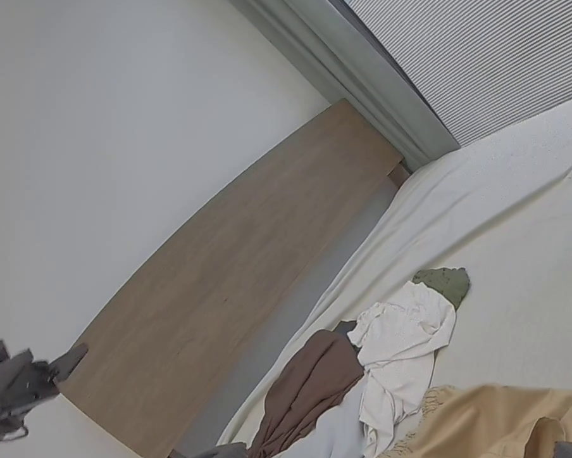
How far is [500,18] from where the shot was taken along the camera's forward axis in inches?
35.67

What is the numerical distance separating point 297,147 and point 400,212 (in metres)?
0.469

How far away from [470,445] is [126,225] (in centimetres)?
108.4

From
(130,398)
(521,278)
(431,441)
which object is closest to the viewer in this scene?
(431,441)

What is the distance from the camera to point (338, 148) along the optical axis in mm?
1350

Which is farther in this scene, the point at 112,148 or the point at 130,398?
the point at 112,148

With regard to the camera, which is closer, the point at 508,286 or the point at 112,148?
the point at 508,286

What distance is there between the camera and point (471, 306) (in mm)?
456

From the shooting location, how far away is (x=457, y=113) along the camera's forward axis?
4.062ft

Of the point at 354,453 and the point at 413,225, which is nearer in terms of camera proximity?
the point at 354,453

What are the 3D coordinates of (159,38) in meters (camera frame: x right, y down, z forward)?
(-0.543, -0.758, 1.283)

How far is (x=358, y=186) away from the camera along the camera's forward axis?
1317mm

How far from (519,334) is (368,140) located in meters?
1.203

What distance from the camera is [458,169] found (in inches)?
39.71

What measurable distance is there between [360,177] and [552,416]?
3.940ft

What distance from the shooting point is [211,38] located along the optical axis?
137.6 centimetres

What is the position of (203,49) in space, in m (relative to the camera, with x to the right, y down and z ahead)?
(-0.373, -0.734, 1.346)

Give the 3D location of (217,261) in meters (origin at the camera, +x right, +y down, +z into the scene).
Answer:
(-0.217, 0.098, 1.059)

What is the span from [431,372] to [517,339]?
0.463ft

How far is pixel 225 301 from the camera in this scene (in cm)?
102.4

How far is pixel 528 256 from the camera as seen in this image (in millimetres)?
425

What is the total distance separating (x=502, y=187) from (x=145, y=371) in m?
1.065

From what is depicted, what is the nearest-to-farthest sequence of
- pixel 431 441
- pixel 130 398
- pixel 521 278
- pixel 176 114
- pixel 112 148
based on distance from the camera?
pixel 431 441
pixel 521 278
pixel 130 398
pixel 112 148
pixel 176 114
